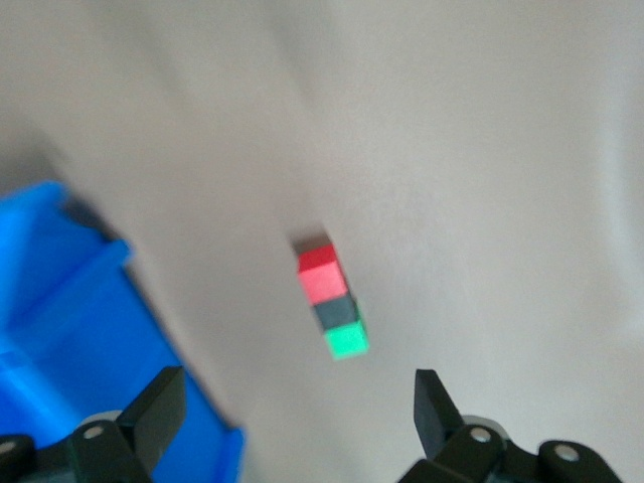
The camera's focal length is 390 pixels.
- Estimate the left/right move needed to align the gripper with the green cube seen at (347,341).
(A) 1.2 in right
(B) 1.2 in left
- (A) 1.2 in right
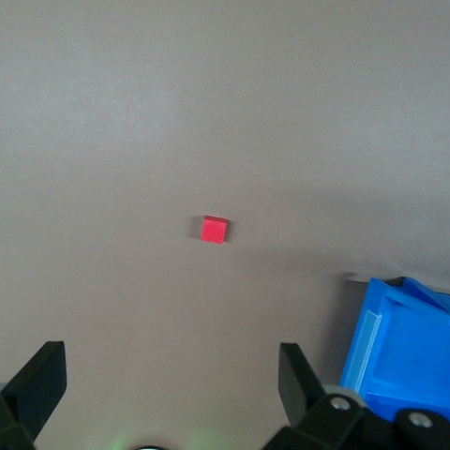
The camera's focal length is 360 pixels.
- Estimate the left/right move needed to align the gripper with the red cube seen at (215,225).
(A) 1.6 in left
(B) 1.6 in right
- (B) 1.6 in right
